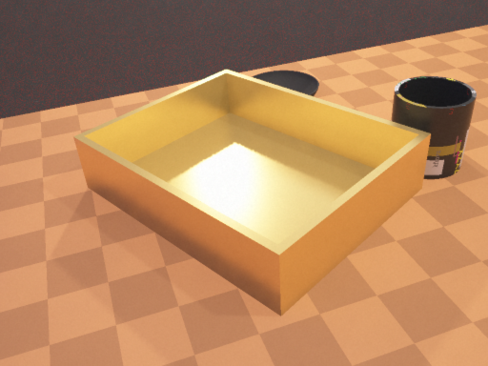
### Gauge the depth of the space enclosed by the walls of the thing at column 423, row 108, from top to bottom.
Roughly 7.0 cm.

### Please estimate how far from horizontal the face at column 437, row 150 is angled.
Roughly 89°.

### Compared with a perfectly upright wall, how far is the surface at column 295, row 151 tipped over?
Roughly 90°.

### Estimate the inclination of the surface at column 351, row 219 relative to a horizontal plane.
Roughly 90°.

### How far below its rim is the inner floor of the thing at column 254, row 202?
Roughly 4.9 cm.

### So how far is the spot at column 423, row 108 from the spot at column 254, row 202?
Roughly 16.6 cm.

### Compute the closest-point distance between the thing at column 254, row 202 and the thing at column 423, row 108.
Roughly 1.0 cm.

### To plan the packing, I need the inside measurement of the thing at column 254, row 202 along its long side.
Roughly 23.2 cm.

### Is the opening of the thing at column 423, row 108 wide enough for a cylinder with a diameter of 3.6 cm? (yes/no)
Yes.

